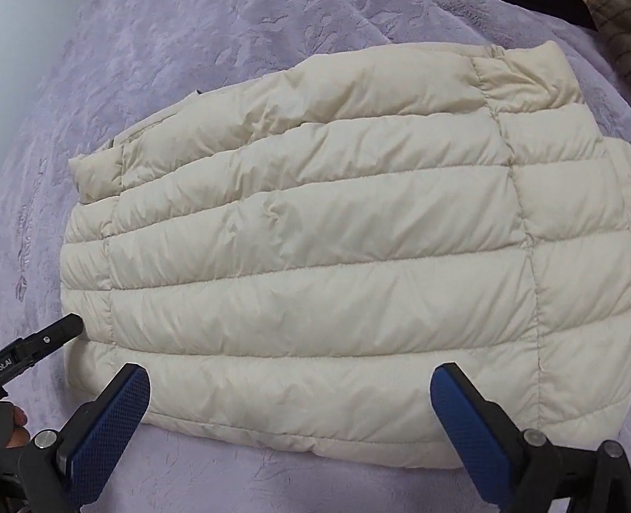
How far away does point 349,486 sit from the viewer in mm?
168

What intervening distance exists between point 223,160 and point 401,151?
117 millimetres

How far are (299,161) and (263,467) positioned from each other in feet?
0.647

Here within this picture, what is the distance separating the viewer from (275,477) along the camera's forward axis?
0.182 meters

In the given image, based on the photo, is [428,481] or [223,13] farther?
[223,13]

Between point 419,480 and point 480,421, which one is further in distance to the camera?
point 419,480

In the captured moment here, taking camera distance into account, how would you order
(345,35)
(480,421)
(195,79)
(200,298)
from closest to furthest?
(480,421) < (200,298) < (345,35) < (195,79)

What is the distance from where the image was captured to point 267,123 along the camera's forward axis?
0.209 meters

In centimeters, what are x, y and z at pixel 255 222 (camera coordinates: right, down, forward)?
(-3.7, -2.1, 20.0)

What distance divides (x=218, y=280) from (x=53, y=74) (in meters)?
0.794

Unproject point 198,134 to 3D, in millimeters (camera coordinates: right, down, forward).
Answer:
(-85, -91, 224)

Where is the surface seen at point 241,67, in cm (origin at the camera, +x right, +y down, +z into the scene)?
(-6.9, -18.8, 28.6)

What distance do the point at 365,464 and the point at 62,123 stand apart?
64.1 cm

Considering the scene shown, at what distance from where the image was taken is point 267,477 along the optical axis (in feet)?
0.602

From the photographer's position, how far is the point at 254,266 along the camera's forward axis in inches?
8.02

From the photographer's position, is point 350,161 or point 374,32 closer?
point 350,161

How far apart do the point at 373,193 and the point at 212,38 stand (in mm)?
300

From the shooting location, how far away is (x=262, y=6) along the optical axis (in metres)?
0.293

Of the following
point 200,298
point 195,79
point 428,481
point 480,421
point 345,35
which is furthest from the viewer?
point 195,79

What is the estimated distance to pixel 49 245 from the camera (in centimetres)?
35.4

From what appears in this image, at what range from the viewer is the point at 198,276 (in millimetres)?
218

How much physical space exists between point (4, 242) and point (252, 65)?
1.891 feet

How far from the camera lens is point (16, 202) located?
0.438 meters
